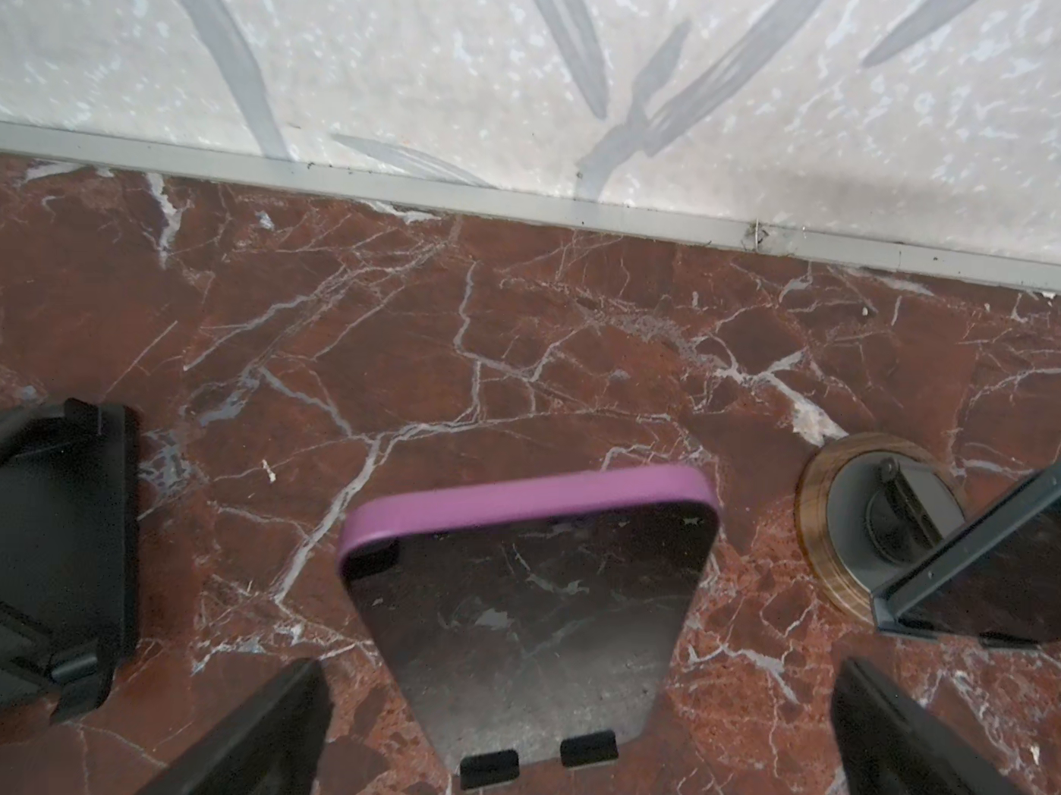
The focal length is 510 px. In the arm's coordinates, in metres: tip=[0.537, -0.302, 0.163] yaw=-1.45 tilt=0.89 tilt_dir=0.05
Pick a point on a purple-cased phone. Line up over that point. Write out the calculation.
Purple-cased phone: at (531, 576)
Going straight down, the gripper lands at: (562, 680)
Offset right in the picture ≈ -0.009 m
Offset up in the picture ≈ 0.019 m
Picture right, in the arm's axes = (cos(yaw), sin(yaw)) = (cos(-1.45), sin(-1.45)) = (0.121, -0.993)
Picture up, in the arm's axes = (-sin(yaw), cos(yaw)) = (0.993, 0.121)
Move = offset right * picture right + offset up * picture up = -0.009 * (0.121, -0.993) + 0.019 * (0.993, 0.121) = (0.018, 0.011) m
Goal = tip + move = (0.537, -0.302) + (0.018, 0.011) = (0.555, -0.291) m
Distance to move = sqrt(0.018^2 + 0.011^2) = 0.021 m
Already lined up (within 0.02 m)? 0.021 >= 0.02, so no
